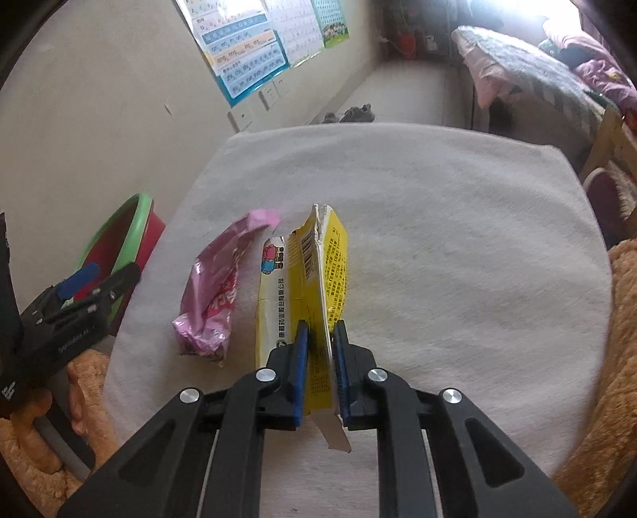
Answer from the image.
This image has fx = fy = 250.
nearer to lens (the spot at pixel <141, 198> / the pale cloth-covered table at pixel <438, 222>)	The pale cloth-covered table at pixel <438, 222>
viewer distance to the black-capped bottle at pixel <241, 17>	Black-capped bottle not found
